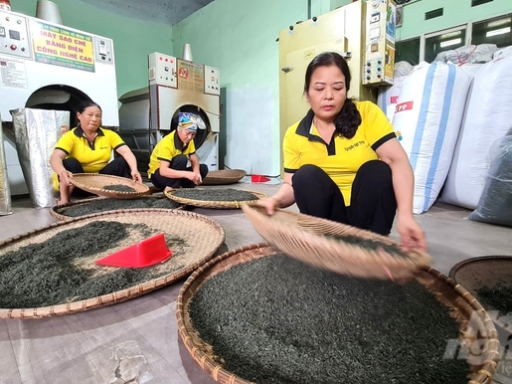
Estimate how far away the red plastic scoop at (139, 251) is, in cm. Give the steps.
Endpoints: (96, 264), (164, 235)
Physical span ≈ 23.4 cm
Apparent span = √((164 - 96)² + (264 - 235)²) = 74 px
Focal length ≈ 260 px
Distance = focal length · physical span / apparent span = 260 · 23.4 / 74 = 82.2 cm
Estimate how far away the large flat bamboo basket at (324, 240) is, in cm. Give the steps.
Endpoints: (242, 211), (431, 261)
Physical span ≈ 37.2 cm
Apparent span = √((431 - 242)² + (261 - 211)²) = 196 px
Distance = focal length · physical span / apparent span = 260 · 37.2 / 196 = 49.3 cm
